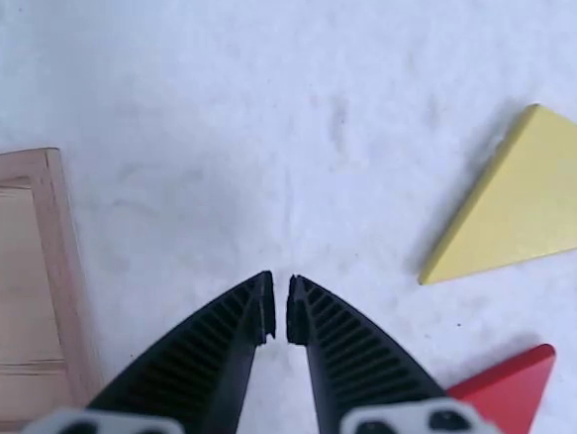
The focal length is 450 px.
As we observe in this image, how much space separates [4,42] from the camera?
167mm

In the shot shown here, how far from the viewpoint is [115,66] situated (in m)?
0.163

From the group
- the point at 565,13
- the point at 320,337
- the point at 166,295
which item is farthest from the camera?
the point at 166,295

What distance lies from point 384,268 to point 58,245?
12.5 centimetres

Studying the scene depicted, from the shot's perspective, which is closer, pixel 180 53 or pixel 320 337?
pixel 320 337

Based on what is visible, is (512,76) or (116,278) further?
(116,278)

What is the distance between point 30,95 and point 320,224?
11.8cm

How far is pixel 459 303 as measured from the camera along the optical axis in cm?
16.0

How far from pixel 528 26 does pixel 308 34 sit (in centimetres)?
7.1

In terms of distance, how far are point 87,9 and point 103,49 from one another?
1.4cm

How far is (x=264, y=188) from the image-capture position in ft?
0.537

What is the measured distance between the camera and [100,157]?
17.0 cm

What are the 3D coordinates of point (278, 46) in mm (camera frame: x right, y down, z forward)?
(-3, -59, 154)

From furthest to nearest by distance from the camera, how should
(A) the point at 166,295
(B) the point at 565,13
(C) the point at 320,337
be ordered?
(A) the point at 166,295 → (B) the point at 565,13 → (C) the point at 320,337

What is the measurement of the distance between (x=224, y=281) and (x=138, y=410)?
3.58 inches

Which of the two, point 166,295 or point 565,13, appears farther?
point 166,295

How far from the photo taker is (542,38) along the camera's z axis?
0.143 metres

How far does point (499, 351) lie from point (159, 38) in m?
0.165

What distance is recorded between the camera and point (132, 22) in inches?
6.30

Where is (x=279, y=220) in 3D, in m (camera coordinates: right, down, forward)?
(-0.003, 0.001, 0.165)

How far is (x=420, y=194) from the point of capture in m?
0.156

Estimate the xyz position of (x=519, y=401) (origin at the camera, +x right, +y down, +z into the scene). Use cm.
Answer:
(8.1, 6.5, 15.6)

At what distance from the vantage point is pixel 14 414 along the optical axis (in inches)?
7.50
